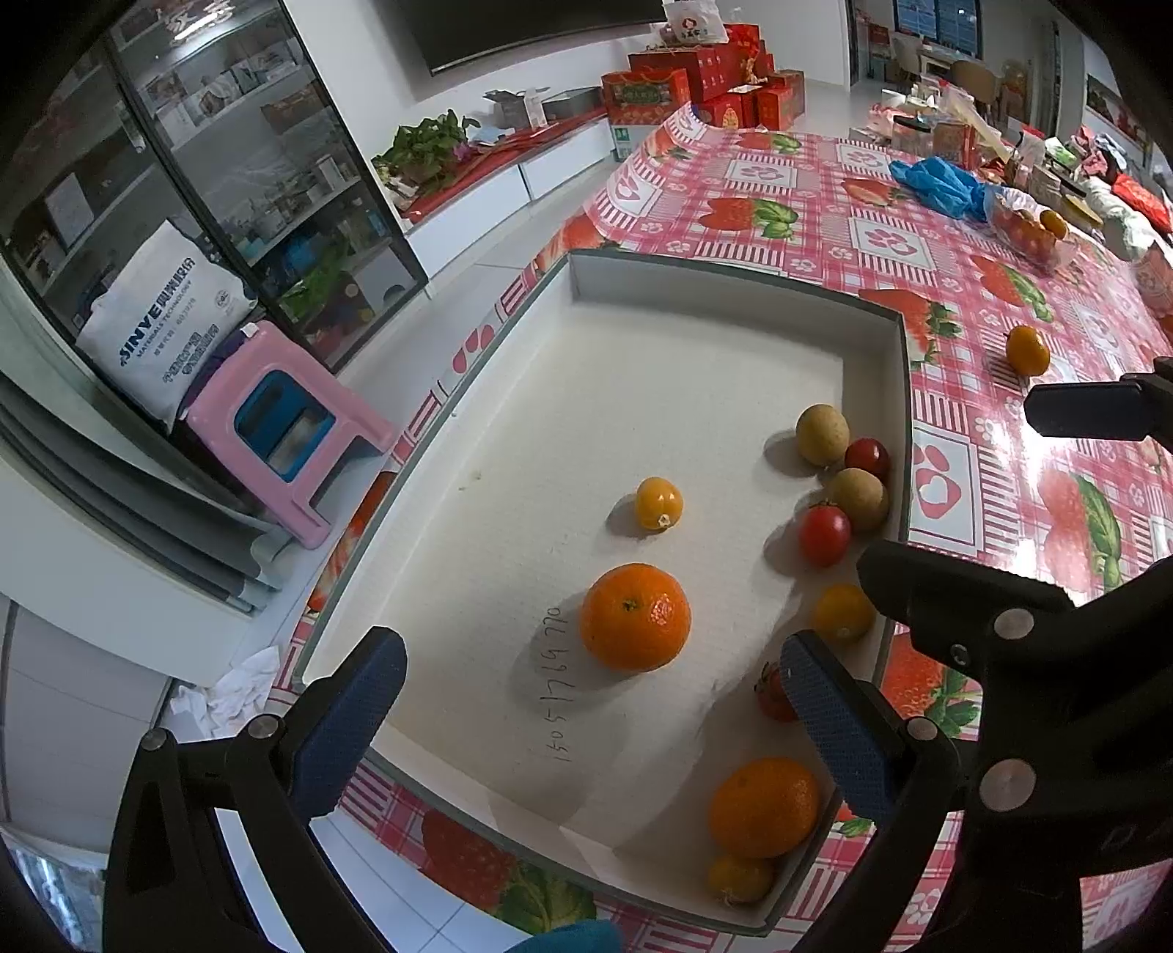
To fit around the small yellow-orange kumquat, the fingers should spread 2.1 cm.
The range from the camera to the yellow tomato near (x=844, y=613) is 14.6 cm.
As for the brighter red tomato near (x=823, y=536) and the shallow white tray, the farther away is the shallow white tray.
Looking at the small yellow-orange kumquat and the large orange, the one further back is the small yellow-orange kumquat.
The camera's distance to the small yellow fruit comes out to 10.7 cm.
